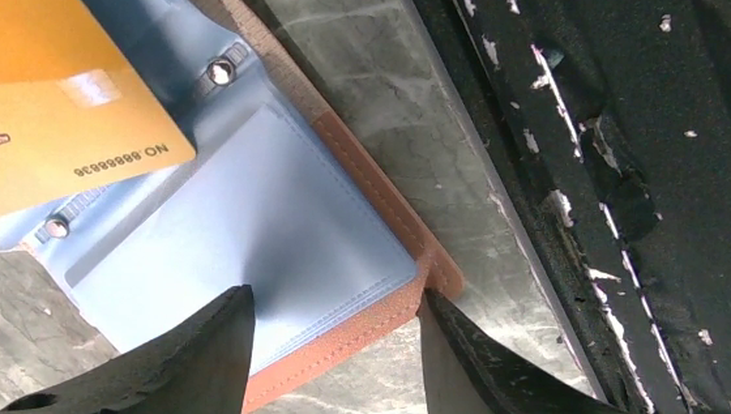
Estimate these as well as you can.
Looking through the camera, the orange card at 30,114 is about 120 millimeters away.
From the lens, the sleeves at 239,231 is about 142 millimeters away.
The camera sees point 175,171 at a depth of 139 millimeters.
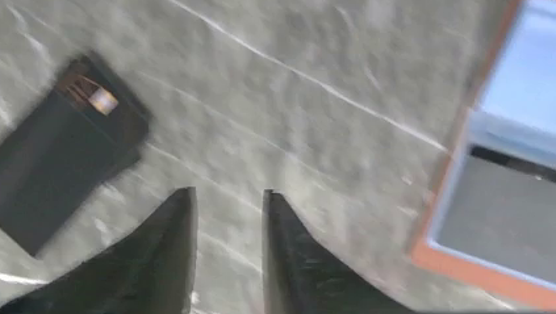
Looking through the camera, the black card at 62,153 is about 307 millimeters away.
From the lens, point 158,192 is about 315 millimeters away.
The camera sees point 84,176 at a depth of 308 millimeters.
